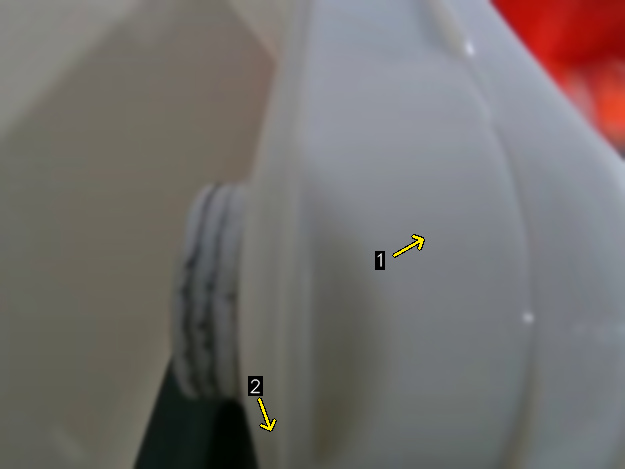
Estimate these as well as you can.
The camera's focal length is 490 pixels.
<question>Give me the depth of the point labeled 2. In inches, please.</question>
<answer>2.4 inches</answer>
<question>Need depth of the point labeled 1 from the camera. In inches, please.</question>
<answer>2.4 inches</answer>
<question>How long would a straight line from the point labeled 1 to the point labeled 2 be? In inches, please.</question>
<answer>1.2 inches</answer>
